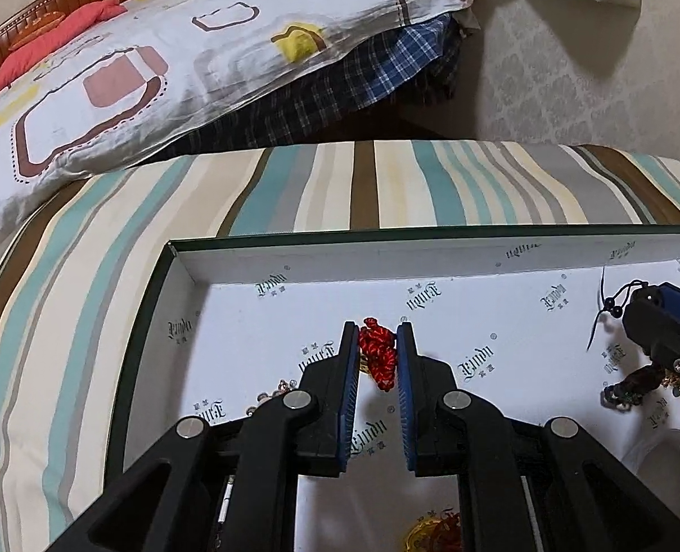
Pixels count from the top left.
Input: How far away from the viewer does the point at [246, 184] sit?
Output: It's roughly 25.8cm from the lens.
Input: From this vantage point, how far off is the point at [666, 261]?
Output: Roughly 15.7cm from the viewpoint.
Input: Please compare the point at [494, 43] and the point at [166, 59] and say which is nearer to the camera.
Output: The point at [166, 59] sits closer.
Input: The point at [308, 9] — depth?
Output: Roughly 46.5cm from the viewpoint.
